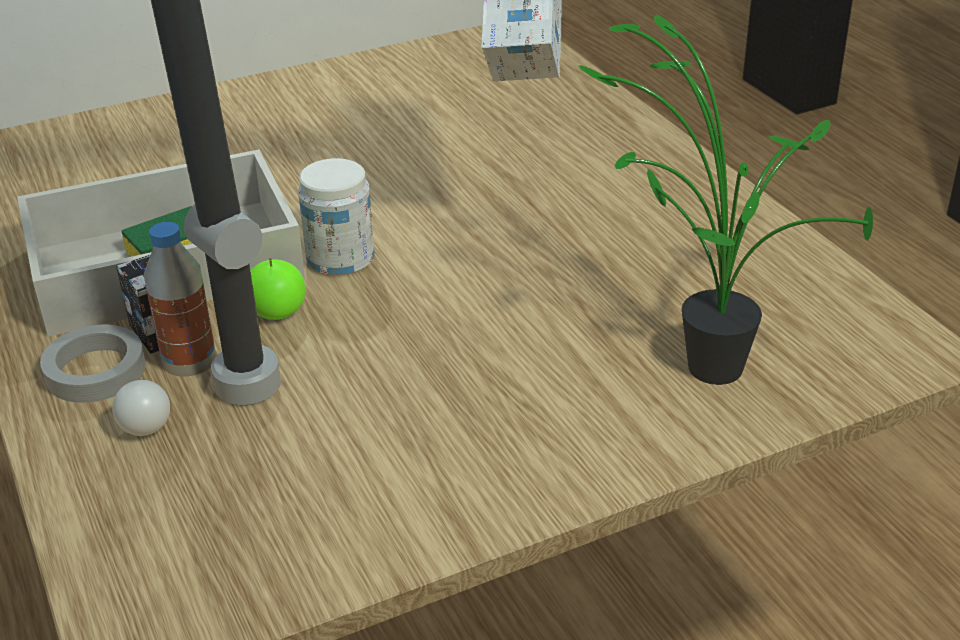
Q1. Which one is farther, camera-wise: the ball at x=141, y=407 or the jar at x=336, y=216? Reply in plain English.
A1. The jar is the more distant one.

Q2. Which one is farther, camera-wise: point x=144, y=247 or the bottle at x=178, y=304? Reply in plain English.
A2. Point x=144, y=247 is the more distant one.

Q3. Which one is farther, camera-wise: point x=170, y=20 or point x=700, y=358? Reply in plain English.
A3. Point x=700, y=358 is the more distant one.

